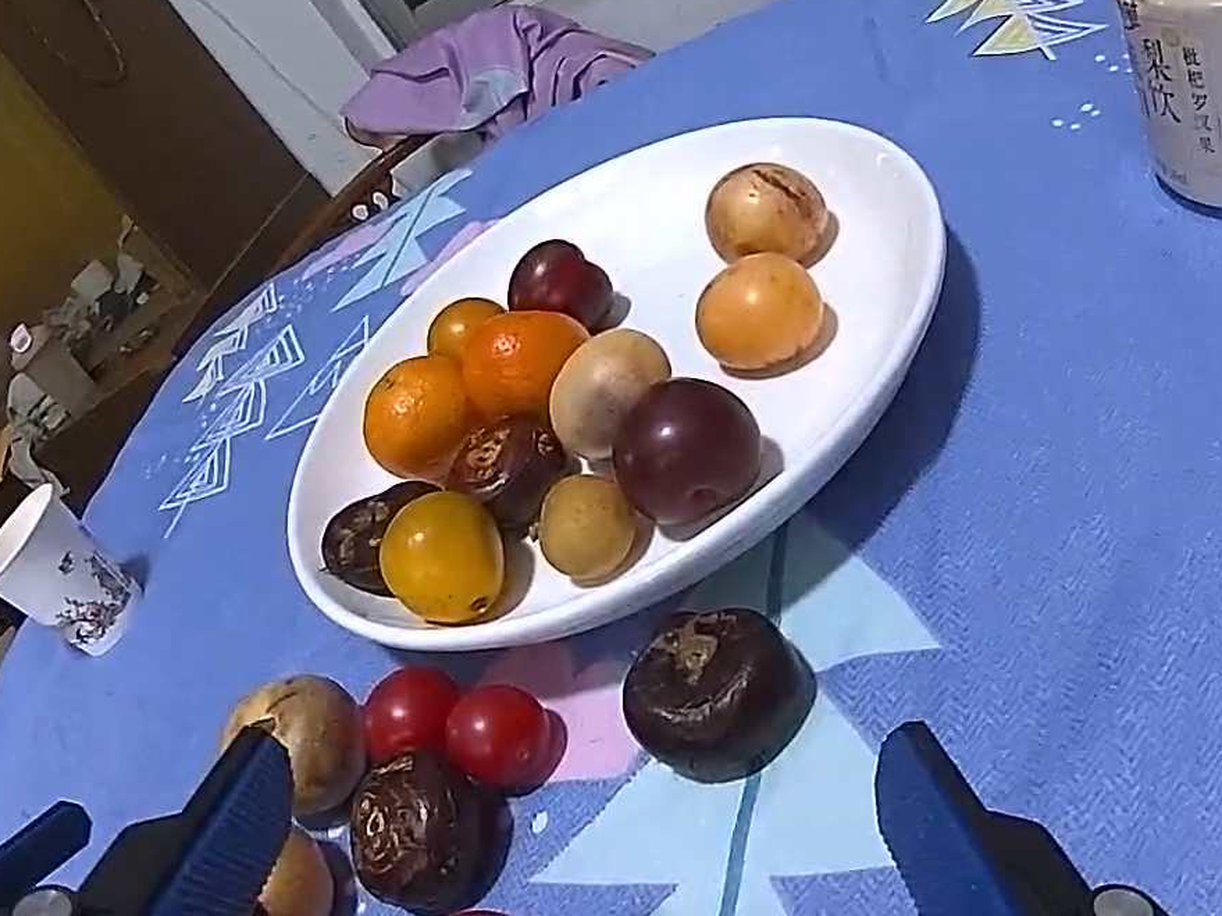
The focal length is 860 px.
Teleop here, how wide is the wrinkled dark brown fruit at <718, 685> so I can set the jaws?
I'd say 4.0 centimeters.
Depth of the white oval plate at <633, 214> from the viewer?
Approximately 36.2 centimeters.
